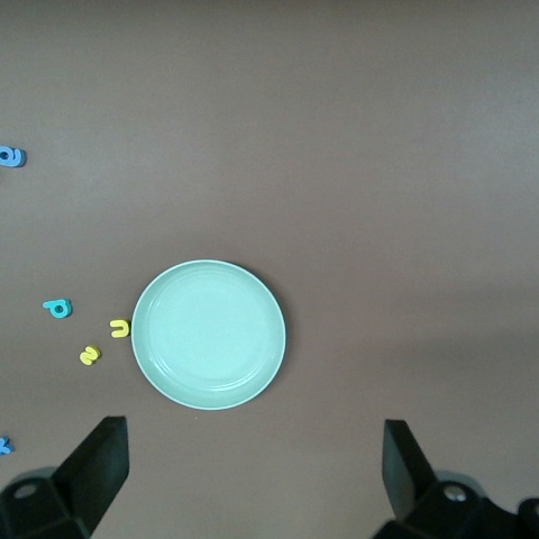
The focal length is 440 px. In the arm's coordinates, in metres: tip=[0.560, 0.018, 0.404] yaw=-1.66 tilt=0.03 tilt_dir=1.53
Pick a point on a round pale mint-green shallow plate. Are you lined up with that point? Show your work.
Round pale mint-green shallow plate: at (209, 326)
Going straight down, the gripper lands at: (284, 280)
Offset right in the image ≈ -0.100 m
Offset up in the image ≈ -0.059 m
Image right, in the arm's axes = (cos(yaw), sin(yaw)) = (cos(-1.66), sin(-1.66)) = (-0.089, -0.996)
Image up, in the arm's axes = (-sin(yaw), cos(yaw)) = (0.996, -0.089)
Move = offset right × image right + offset up × image up = -0.100 × (-0.089, -0.996) + (-0.059) × (0.996, -0.089) = (-0.050, 0.105) m
Goal = tip + move = (0.560, 0.018) + (-0.050, 0.105) = (0.510, 0.123) m
Distance to move = √((-0.050)² + 0.105²) = 0.116 m
Lined up (within 0.02 m)? 0.116 ≥ 0.02, so no
